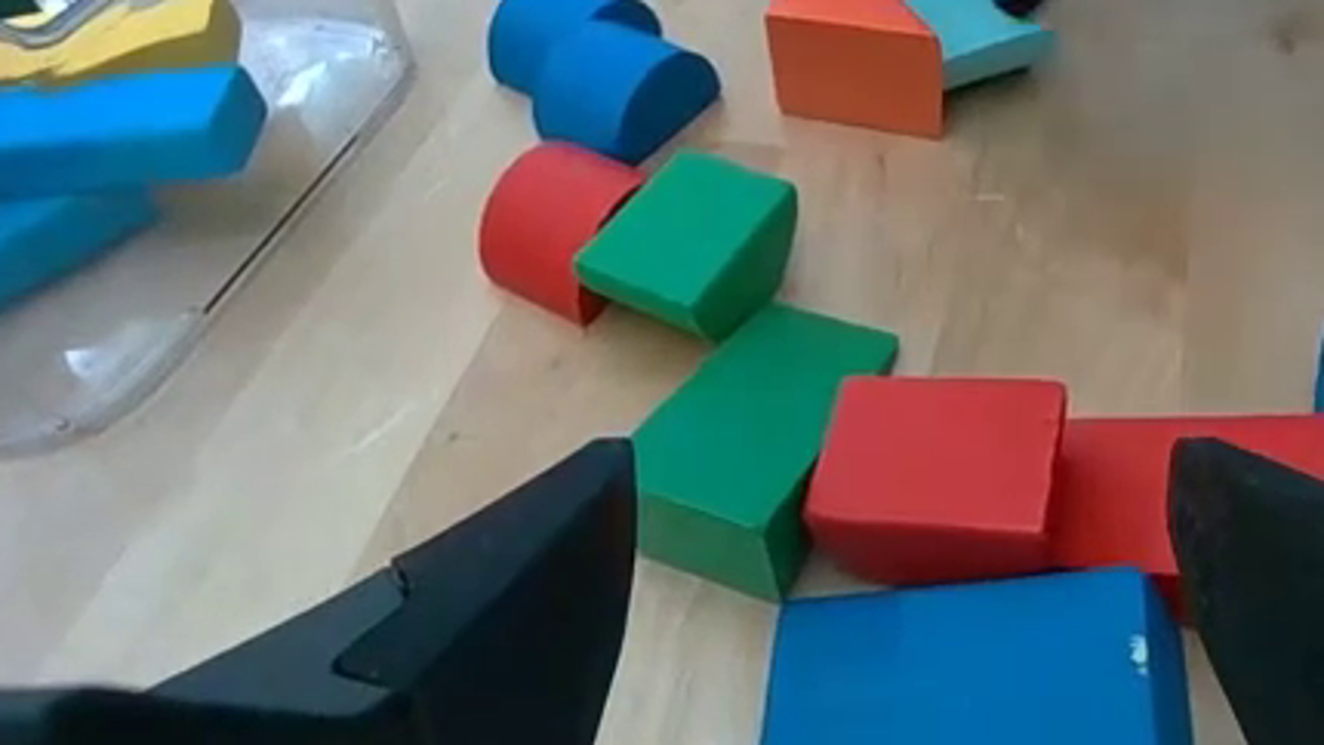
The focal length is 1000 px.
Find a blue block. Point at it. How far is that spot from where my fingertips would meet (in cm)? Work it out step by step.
Where the fingertips would meet: at (894, 500), depth ≈ 11.0 cm
Blue block: at (983, 697), depth ≈ 13.7 cm
Ahead = object depth - fingertip depth = 13.7 - 11.0 = 2.7 cm
Right of the fingertips ≈ 1.5 cm
Down from the fingertips ≈ 3.2 cm
Straight-line distance = sqrt(ahead^2 + right^2 + down^2) = sqrt(2.7^2 + 1.5^2 + 3.2^2) = 4.4 cm
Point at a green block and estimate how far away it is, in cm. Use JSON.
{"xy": [728, 441], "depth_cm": 16.5}
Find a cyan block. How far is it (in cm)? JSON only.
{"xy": [127, 130], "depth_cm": 21.6}
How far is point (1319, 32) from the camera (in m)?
0.251
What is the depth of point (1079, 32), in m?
0.261
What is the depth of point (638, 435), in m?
0.167
